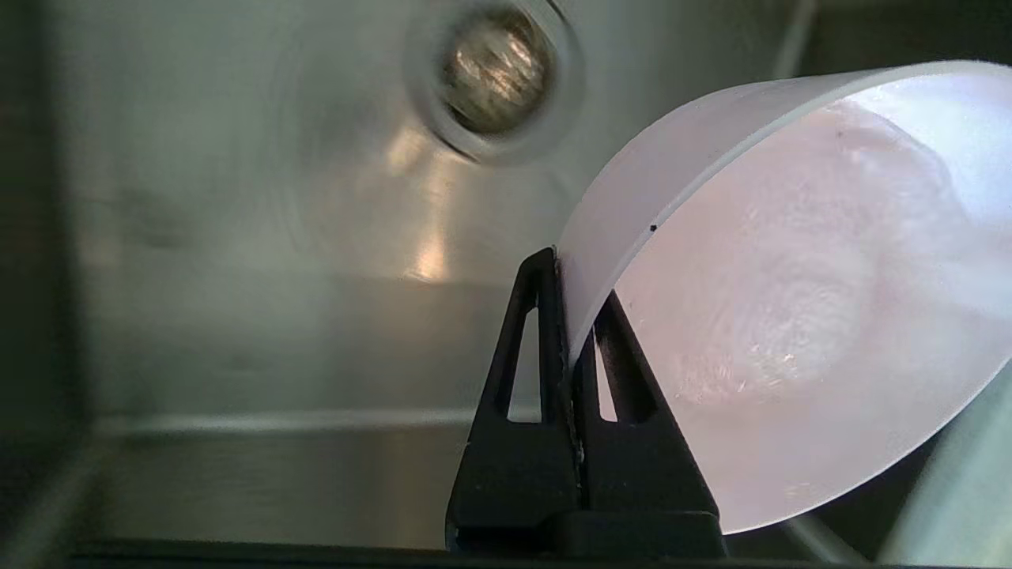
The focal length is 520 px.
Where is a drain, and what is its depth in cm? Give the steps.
Pixel: (493, 60)
Endpoints: (408, 80), (581, 80)
Size in pixels = 581 - 408 = 173 px
Actual size: about 12.3 cm
Depth = focal length * actual size / size in pixels = 520 * 12.3 / 173 = 37.0 cm
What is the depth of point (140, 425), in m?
0.348
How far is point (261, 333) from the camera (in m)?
0.355
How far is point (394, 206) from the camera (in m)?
0.355
